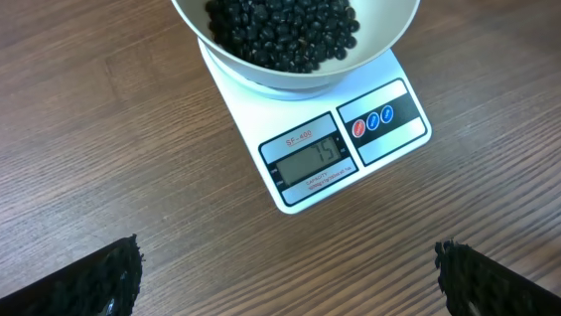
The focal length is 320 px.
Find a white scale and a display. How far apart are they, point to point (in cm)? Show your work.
White scale: at (324, 134), depth ~ 26.6 cm
Display: at (295, 167), depth ~ 26.0 cm
Difference across the image ~ 3.5 cm
Depth difference = 26.6 - 26.0 = 0.6 cm
Total distance = sqrt(difference across the image**2 + depth difference**2) = sqrt(3.5**2 + 0.6**2) = 3.6 cm
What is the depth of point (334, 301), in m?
0.262
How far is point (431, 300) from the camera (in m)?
0.271
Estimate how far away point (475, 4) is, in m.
0.335
